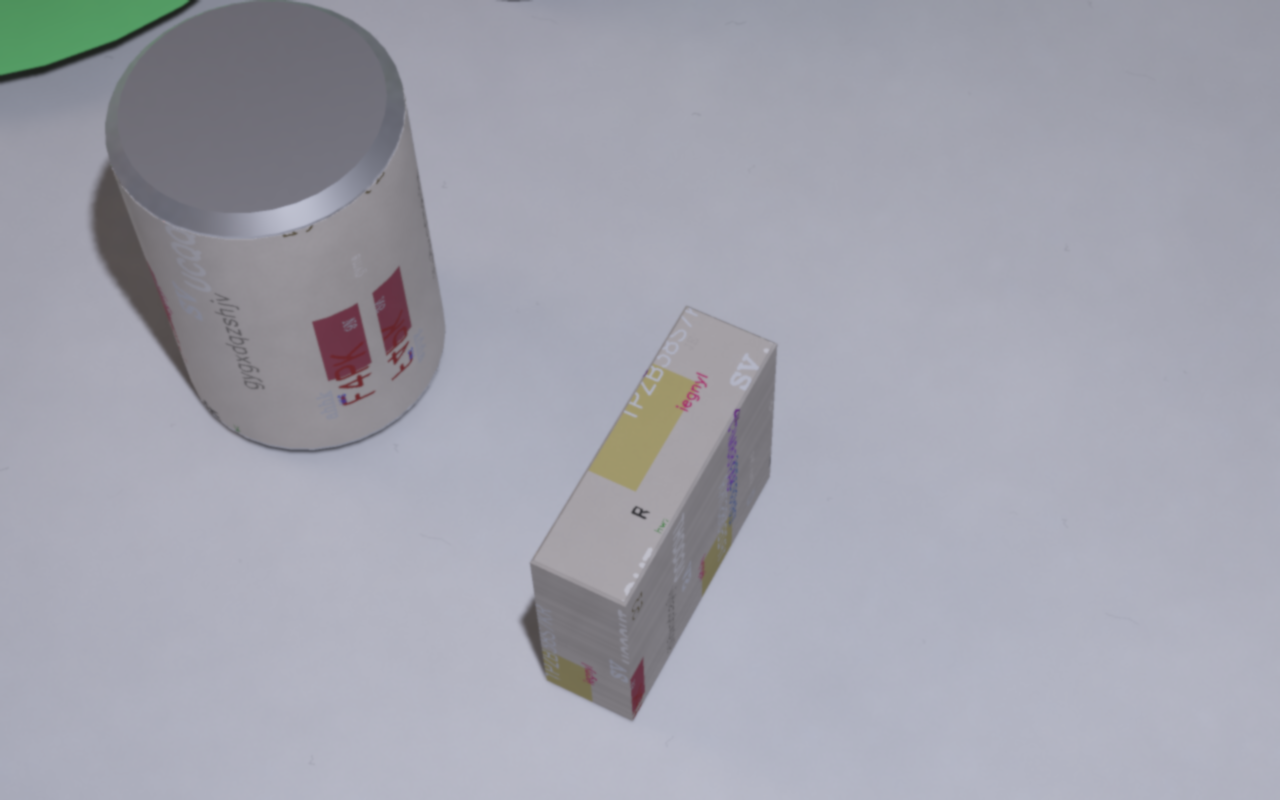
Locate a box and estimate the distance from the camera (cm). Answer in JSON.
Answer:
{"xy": [656, 512], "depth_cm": 53.0}

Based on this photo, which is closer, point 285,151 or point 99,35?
point 285,151

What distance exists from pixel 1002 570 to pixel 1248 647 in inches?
2.62

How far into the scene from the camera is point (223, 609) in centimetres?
59.7

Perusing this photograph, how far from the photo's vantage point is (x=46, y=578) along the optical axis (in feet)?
1.98

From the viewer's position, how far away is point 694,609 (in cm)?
59.1

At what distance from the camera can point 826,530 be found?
1.984 feet

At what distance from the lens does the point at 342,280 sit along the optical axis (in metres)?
0.56

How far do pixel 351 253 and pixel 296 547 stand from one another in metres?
0.10

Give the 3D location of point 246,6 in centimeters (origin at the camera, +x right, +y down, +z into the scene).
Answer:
(-9.9, -9.9, 56.1)

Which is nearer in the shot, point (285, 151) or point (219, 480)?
point (285, 151)

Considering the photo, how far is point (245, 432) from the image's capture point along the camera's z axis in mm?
616

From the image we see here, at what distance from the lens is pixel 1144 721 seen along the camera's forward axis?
574mm

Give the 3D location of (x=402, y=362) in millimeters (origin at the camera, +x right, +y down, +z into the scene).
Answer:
(-64, -10, 603)

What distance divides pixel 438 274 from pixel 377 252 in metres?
0.09

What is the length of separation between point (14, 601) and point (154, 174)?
0.14m

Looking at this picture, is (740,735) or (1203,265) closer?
(740,735)

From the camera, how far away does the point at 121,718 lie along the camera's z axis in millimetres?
581
